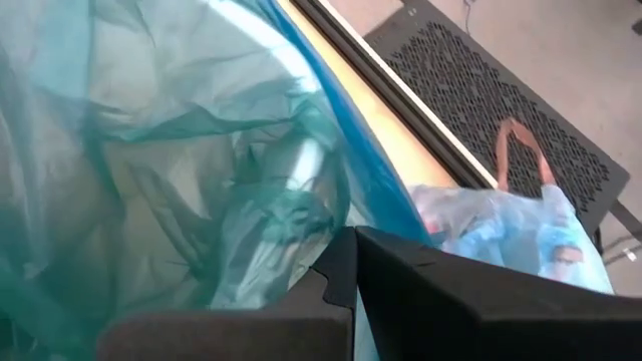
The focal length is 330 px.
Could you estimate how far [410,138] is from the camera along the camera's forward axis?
15.93 inches

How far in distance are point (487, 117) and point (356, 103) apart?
0.39 metres

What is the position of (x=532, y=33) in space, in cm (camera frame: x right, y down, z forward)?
(98.0, -69.8, 150.9)

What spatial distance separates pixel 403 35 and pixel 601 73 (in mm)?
1388

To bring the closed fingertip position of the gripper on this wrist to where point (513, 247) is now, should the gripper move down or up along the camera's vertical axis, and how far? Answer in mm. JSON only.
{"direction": "down", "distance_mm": 34}

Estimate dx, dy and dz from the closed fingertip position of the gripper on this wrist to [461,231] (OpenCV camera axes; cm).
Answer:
(11.4, 2.5, 18.0)

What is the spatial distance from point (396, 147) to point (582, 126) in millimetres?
1451

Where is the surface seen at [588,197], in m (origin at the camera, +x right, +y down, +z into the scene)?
(0.524, 0.029, 0.635)

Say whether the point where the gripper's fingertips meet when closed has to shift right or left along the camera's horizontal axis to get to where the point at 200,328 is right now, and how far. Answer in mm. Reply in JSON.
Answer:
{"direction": "left", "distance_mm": 24}

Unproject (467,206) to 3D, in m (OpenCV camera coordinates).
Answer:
(0.139, 0.023, 0.310)

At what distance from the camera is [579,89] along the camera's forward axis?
1449mm

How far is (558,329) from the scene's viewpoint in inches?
1.35

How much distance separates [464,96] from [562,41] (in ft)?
4.23

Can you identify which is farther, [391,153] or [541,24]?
[541,24]

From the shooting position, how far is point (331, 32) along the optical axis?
0.41 meters

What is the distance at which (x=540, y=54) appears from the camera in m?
1.48

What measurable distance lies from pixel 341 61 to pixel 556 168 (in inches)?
20.13

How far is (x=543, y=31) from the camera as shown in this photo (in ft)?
4.99

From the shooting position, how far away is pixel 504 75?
27.24 inches

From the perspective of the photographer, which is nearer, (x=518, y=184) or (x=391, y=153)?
(x=391, y=153)

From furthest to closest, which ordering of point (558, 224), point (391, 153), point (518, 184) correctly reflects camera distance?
point (518, 184)
point (391, 153)
point (558, 224)

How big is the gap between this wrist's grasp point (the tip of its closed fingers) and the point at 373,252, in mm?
25

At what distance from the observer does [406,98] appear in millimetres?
401

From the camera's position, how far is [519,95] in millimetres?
683

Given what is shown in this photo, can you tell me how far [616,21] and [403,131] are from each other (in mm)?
1939

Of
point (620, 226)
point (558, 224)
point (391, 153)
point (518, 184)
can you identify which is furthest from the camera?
point (620, 226)

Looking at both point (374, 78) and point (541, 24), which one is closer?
point (374, 78)
